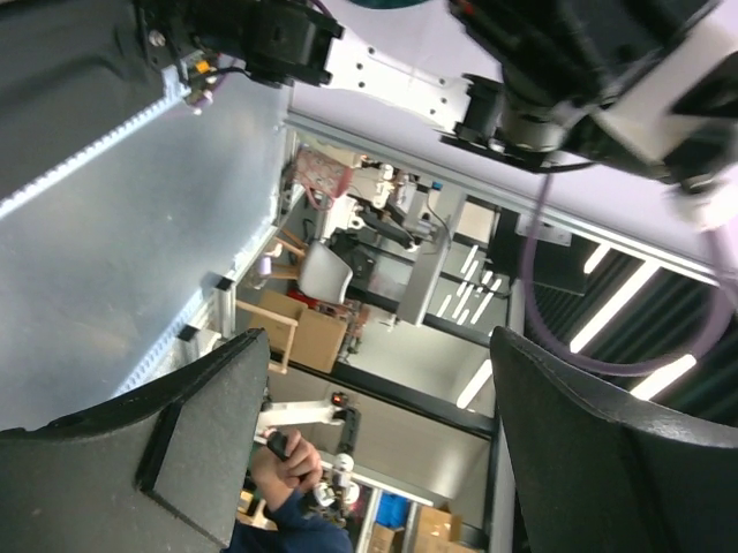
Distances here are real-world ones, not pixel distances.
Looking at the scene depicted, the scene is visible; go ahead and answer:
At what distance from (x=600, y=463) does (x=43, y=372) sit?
1.739 ft

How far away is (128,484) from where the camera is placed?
68mm

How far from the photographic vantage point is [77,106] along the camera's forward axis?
14.61 inches

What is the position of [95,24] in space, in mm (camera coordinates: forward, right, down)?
(359, -226, -204)

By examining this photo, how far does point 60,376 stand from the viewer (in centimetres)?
47.5

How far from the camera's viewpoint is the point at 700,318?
8.552 ft

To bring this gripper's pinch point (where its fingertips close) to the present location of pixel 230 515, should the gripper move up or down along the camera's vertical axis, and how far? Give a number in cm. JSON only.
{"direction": "down", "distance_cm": 4.0}

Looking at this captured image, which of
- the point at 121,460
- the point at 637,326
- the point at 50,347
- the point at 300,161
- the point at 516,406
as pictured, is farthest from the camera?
the point at 637,326

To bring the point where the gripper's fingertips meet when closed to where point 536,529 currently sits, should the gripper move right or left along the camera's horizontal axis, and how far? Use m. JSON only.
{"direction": "right", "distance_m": 0.036}

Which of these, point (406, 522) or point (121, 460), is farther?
point (406, 522)

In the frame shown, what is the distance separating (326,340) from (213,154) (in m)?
3.644

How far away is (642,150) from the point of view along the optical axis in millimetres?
214

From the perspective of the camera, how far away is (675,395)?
102.39 inches

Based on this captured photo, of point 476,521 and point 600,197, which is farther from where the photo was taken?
point 476,521

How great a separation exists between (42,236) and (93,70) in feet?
0.486

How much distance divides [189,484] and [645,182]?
88.6cm

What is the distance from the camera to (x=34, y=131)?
13.36 inches

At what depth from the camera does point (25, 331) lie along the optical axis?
404mm

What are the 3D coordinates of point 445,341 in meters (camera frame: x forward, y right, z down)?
(4.766, 0.747, 0.679)

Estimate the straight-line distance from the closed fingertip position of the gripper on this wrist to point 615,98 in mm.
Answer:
158

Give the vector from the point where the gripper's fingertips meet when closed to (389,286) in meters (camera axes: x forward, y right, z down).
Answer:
(4.697, 0.151, 0.077)

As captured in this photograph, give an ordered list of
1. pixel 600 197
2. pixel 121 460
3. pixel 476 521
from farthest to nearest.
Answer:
pixel 476 521
pixel 600 197
pixel 121 460

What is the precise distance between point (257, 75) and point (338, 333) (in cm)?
381.8

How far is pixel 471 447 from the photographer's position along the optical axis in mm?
4182

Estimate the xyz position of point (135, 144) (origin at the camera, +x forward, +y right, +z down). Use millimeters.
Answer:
(462, -248, -137)

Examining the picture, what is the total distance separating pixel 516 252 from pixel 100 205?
0.789 m
